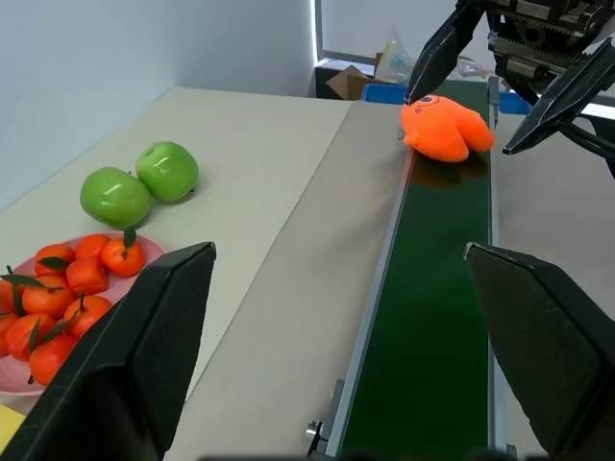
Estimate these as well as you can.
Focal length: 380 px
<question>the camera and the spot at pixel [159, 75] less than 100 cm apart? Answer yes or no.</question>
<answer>yes</answer>
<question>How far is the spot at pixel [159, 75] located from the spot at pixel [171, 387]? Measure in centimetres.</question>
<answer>80 cm</answer>
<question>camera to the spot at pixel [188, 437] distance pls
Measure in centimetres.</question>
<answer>29 cm</answer>
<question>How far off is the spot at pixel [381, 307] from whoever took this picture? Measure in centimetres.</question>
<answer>27 cm</answer>
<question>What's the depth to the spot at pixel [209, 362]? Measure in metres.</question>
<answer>0.33 m</answer>
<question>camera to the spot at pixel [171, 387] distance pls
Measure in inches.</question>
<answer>3 in</answer>
